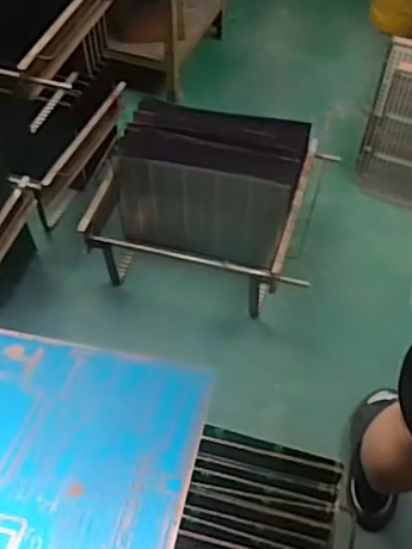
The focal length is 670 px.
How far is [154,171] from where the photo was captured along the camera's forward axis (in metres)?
1.490

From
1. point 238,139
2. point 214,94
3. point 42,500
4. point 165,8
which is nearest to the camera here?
point 42,500

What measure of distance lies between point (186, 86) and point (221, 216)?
642 millimetres

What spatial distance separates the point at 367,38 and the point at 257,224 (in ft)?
3.093

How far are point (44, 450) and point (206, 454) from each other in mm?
468

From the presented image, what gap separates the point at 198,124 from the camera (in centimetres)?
146.3

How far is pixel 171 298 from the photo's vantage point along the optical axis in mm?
1570

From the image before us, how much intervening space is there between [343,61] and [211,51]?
1.343 feet

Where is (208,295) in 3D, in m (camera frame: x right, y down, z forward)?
(0.006, 0.047, 1.554)

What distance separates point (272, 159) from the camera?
1.451 meters

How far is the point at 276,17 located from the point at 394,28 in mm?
405

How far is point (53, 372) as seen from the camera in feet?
1.963

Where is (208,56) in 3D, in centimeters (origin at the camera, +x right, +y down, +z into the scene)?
(0.8, -68.1, 207.0)

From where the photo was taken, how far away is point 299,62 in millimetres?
2057

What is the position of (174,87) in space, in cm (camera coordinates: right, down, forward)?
(-8.8, -53.2, 189.0)

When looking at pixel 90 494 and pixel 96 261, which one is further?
pixel 96 261

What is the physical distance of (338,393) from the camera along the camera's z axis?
1404 millimetres

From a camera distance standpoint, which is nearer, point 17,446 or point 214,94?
point 17,446

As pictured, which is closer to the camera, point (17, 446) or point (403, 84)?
point (17, 446)

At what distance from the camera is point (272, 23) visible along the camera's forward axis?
2172 millimetres

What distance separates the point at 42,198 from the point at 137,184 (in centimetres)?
22.6

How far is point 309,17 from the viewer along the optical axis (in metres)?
2.179

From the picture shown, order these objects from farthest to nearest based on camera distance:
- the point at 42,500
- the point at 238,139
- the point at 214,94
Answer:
the point at 214,94, the point at 238,139, the point at 42,500
